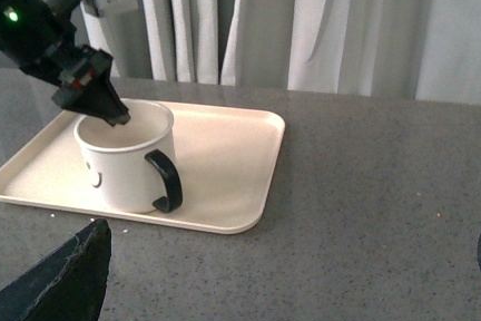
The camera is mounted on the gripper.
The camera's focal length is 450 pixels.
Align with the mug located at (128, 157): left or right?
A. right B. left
B
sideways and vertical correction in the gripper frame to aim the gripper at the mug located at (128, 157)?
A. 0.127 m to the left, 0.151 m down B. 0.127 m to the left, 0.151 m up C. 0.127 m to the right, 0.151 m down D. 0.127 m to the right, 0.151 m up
A
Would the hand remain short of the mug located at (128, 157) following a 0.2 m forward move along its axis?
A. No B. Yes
B
